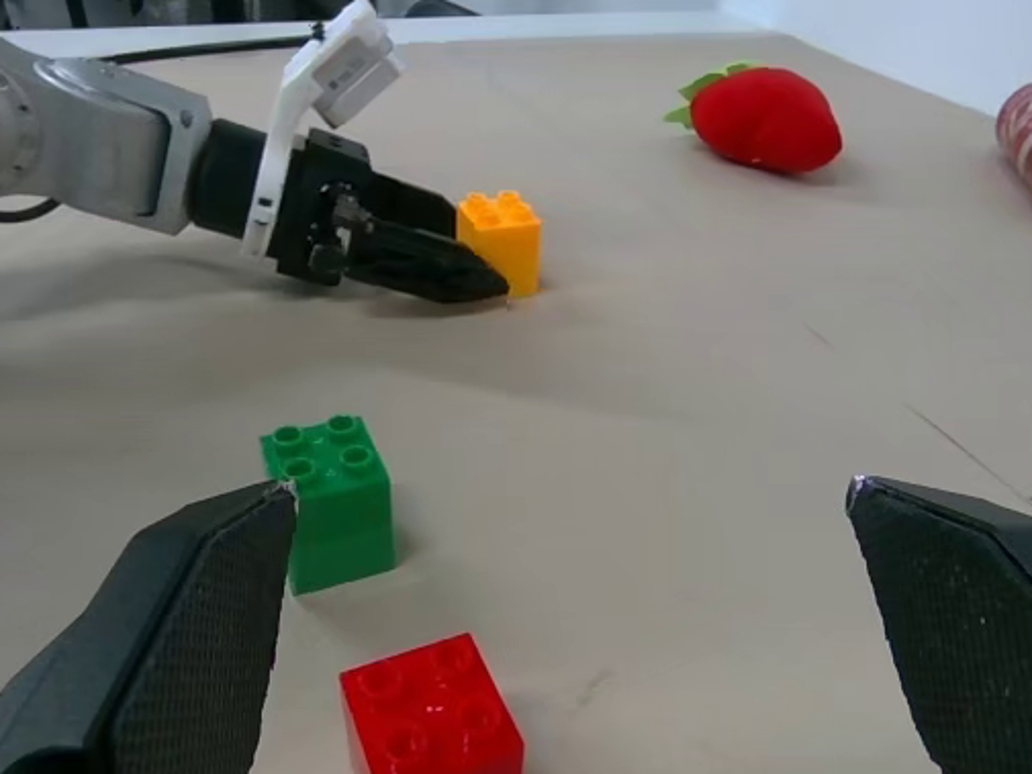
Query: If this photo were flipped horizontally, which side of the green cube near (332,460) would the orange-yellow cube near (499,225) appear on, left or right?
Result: left
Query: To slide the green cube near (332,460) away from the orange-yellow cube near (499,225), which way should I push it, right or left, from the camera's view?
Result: left
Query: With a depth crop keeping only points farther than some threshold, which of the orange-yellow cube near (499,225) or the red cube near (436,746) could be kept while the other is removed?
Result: the orange-yellow cube
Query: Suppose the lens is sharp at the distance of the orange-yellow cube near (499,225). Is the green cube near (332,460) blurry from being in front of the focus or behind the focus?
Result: in front of the focus
